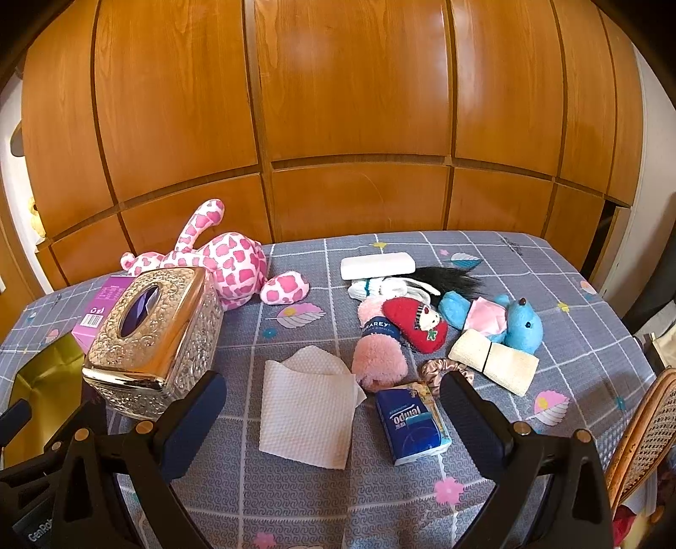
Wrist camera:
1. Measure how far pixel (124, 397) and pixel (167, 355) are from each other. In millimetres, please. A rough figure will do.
About 71 mm
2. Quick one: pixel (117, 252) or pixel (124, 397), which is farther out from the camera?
Pixel (117, 252)
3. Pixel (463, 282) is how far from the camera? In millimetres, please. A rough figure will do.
About 359 mm
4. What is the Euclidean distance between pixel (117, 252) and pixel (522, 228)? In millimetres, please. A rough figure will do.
About 1101 mm
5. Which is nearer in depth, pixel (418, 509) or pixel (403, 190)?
Pixel (418, 509)
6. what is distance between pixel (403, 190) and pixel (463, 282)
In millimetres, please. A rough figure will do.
About 253 mm
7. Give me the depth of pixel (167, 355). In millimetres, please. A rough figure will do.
About 184 mm
